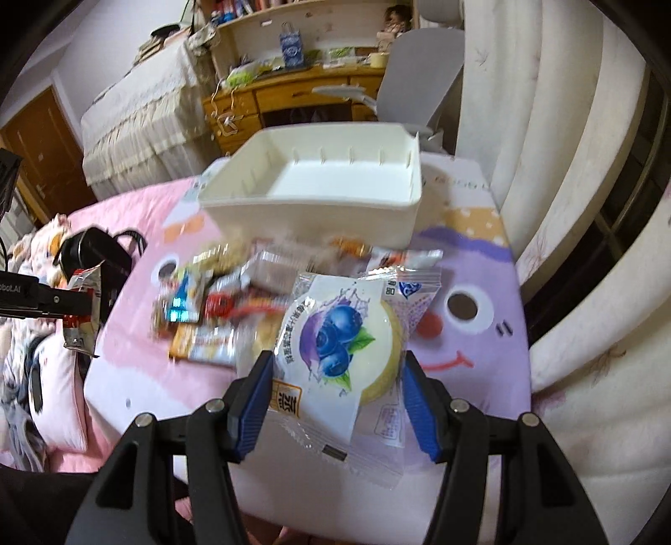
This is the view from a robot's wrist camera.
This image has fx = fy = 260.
Q: Find the difference in distance from the camera, the heaped snacks at column 222, row 302 versus the blueberry cake packet at column 344, row 343. (in centimeters) Reply in plain English.
A: The heaped snacks at column 222, row 302 sits 17.5 centimetres further back.
Q: Find the difference in distance from the camera, the empty white bin at column 335, row 184 versus the desk at column 474, row 348. (in centimeters) Reply in plain English.
A: The empty white bin at column 335, row 184 sits 18.2 centimetres further back.
Q: Find the difference in distance from the camera, the spot at pixel column 228, row 244 versus the spot at pixel column 373, row 356. (in centimeters) Reply in plain English.
A: The spot at pixel column 228, row 244 sits 25.4 centimetres further back.
Q: Find the difference in distance from the camera, the spot at pixel column 314, row 151 versus the spot at pixel column 459, row 315. (in centimeters) Reply in plain English.
A: The spot at pixel column 314, row 151 sits 19.2 centimetres further back.
